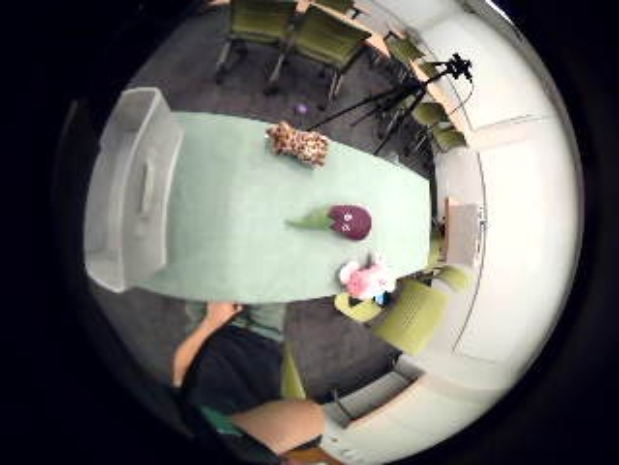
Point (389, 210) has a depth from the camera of 49 centimeters.
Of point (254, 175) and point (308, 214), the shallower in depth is point (254, 175).
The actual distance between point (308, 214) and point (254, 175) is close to 16 centimeters.
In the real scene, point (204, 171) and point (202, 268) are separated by 22 centimeters, point to point.
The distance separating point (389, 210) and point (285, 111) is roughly 112 centimeters.
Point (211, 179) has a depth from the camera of 27 centimeters.
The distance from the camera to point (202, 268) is 27 centimeters.
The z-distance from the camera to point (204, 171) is 27 centimeters.
